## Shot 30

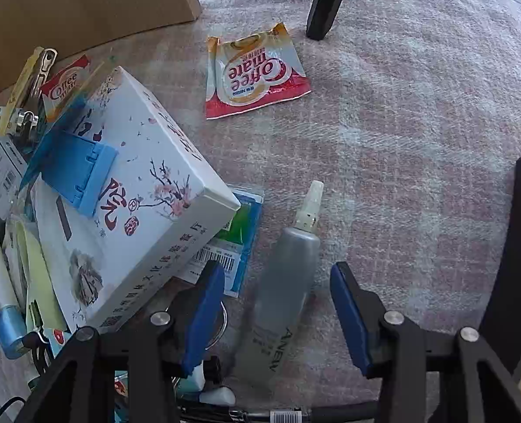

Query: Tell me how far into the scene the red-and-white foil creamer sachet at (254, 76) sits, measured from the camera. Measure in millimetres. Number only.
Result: 149
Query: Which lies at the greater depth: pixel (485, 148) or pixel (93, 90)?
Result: pixel (93, 90)
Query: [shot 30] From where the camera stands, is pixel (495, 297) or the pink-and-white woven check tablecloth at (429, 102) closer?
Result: pixel (495, 297)
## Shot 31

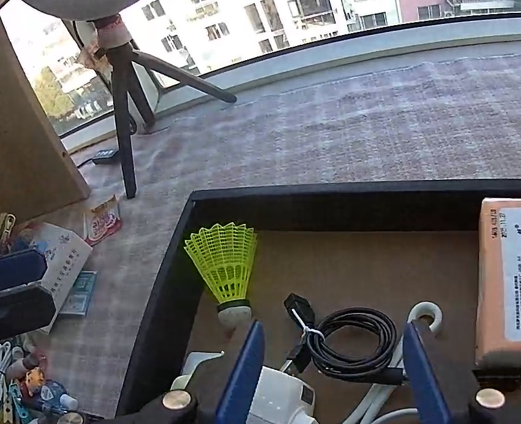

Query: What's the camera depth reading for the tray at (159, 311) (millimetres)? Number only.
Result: 287
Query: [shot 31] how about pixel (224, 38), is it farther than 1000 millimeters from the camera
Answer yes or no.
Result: no
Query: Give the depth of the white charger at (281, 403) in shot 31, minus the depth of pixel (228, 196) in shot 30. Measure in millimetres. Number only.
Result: 76
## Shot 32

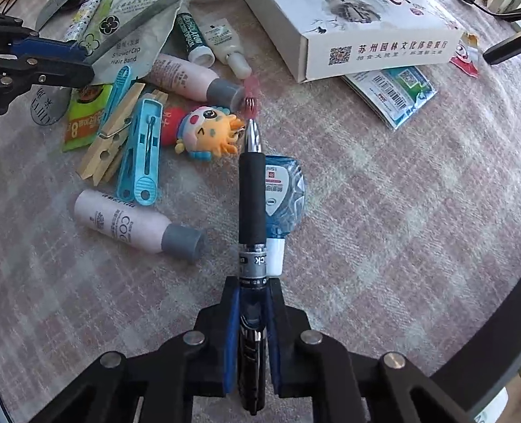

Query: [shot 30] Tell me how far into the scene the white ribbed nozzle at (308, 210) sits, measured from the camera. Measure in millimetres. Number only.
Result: 132
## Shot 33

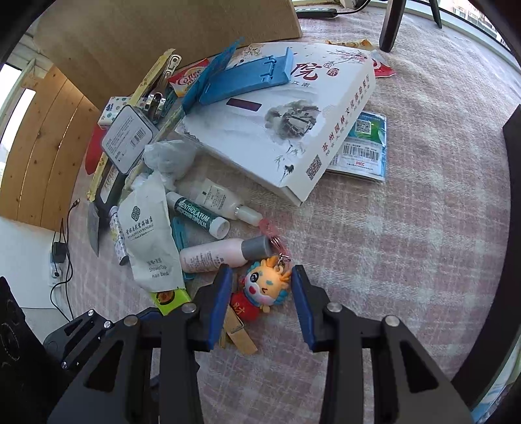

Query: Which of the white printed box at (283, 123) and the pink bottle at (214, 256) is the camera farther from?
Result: pink bottle
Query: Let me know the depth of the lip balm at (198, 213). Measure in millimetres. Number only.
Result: 148
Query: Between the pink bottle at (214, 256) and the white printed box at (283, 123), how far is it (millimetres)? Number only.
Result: 93
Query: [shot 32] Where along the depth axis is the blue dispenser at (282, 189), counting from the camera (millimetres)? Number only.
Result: 120
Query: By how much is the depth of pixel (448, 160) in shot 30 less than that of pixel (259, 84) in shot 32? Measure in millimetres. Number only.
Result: 30
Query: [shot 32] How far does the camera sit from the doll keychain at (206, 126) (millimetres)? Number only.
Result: 125
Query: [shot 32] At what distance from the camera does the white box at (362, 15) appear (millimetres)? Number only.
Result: 106
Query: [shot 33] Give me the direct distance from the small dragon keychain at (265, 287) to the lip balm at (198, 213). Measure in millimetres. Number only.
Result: 74
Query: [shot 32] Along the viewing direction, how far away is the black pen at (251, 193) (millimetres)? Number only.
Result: 112
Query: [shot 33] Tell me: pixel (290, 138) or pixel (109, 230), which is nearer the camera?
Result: pixel (290, 138)
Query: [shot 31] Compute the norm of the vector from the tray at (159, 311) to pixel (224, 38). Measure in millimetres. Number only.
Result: 387
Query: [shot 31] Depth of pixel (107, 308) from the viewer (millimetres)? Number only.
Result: 371
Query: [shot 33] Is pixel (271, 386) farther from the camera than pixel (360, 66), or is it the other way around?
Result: pixel (271, 386)
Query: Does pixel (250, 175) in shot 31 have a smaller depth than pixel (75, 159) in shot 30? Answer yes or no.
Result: no
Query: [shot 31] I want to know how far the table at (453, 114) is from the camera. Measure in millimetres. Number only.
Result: 348
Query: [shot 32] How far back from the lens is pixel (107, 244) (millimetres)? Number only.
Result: 134
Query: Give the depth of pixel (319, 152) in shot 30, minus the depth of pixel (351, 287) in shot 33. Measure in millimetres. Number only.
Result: 25
